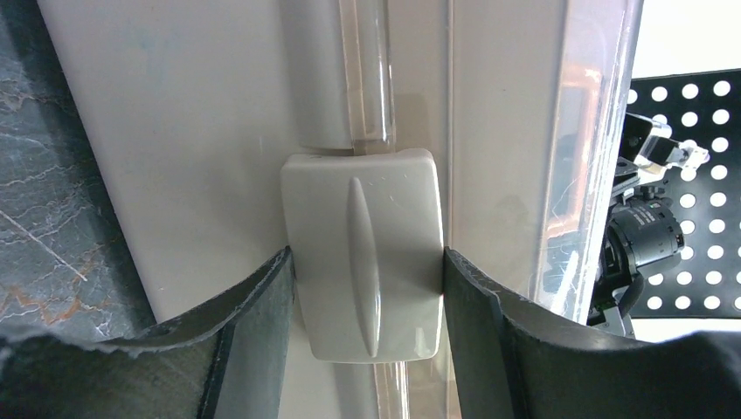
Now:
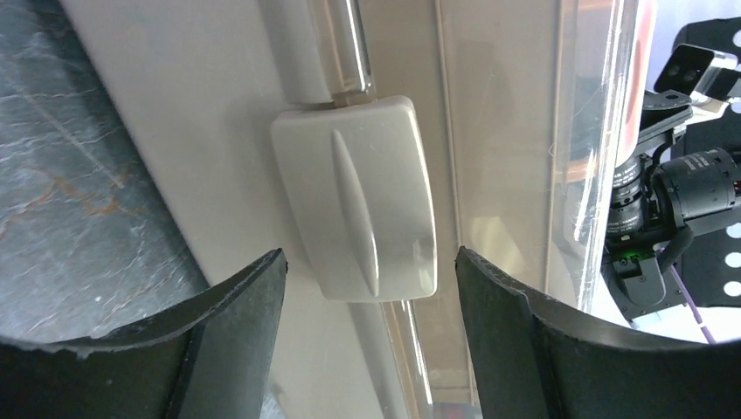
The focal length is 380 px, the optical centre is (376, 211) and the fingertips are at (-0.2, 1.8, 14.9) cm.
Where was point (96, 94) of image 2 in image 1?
[57, 173]
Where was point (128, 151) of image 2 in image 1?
[94, 233]
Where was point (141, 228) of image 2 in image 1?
[107, 323]
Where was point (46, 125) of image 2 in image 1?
[1, 223]
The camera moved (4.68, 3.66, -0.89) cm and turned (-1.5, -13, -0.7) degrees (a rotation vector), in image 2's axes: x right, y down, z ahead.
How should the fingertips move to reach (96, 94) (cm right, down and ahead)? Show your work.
Same point in image 1: (57, 173)
Lens distortion: small
With the camera's turn undone = (57, 173) rotated by (1.5, 13, 0.7) degrees = (182, 166)
Parallax in x = 182 - 96 = 86 px
Pixels from centre = 182 - 376 = -194 px
Depth = (focal length * move right - pixels from centre * move ahead) / parallax = (380 * 4.68 - (-194) * (-0.89)) / 86 = (1778.4 - 172.66) / 86 = 1605.74 / 86 = 18.7 cm
Right of the camera: about -14.0 cm
Down from the camera: about -5.8 cm
Offset = (right, down, depth) - fingertips = (-14.0, -5.8, 18.7) - (-0.2, 1.8, 14.9) = (-13.8, -7.6, 3.8) cm
Would the fingertips close on that exact spot? no
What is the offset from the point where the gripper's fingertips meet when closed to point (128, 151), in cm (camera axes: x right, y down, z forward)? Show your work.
Same point in image 1: (94, 233)
Lens distortion: small
With the camera's turn undone = (94, 233) rotated by (1.5, 13, 0.7) degrees = (210, 218)
Parallax in x = 210 - 128 = 82 px
Pixels from centre = 210 - 376 = -166 px
Depth = (focal length * move right - pixels from centre * move ahead) / parallax = (380 * 4.68 - (-166) * (-0.89)) / 82 = (1778.4 - 147.74) / 82 = 1630.66 / 82 = 19.9 cm
Right of the camera = (x - centre x) * depth / focal length = (128 - 376) * 19.9 / 380 = -13.0 cm
Down from the camera = (y - centre y) * depth / focal length = (151 - 211) * 19.9 / 380 = -3.1 cm
Offset = (right, down, depth) - fingertips = (-13.0, -3.1, 19.9) - (-0.2, 1.8, 14.9) = (-12.8, -4.9, 5.0) cm
Would the fingertips close on that exact spot? no
